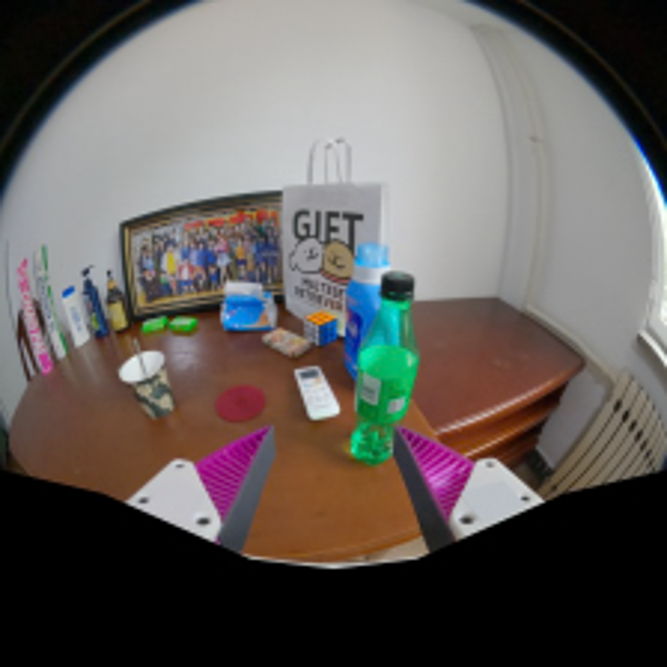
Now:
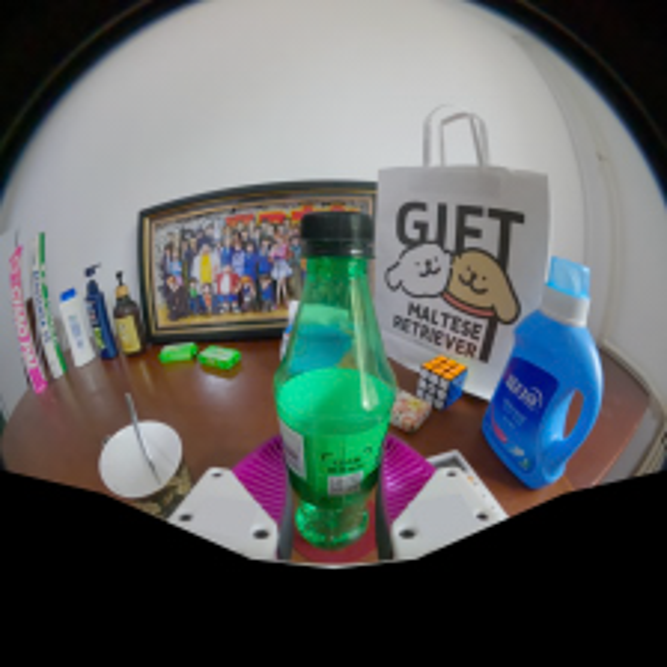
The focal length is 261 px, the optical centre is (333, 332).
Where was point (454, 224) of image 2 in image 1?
[324, 224]
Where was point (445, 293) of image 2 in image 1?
[321, 270]
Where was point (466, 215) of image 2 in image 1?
[330, 218]
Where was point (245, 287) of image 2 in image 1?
[199, 274]
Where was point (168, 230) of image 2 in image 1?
[142, 236]
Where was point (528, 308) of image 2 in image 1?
hidden
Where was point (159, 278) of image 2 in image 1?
[137, 272]
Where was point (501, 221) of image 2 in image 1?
[349, 221]
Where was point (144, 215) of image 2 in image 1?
[124, 226]
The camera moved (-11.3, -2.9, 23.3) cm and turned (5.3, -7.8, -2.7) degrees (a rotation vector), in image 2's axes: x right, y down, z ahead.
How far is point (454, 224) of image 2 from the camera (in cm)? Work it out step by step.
Same point in image 1: (324, 224)
Lens distortion: too large to triangulate
Estimated depth ~ 33.0 cm
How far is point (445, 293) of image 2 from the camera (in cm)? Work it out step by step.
Same point in image 1: (321, 270)
Lens distortion: too large to triangulate
Estimated depth ~ 37.4 cm
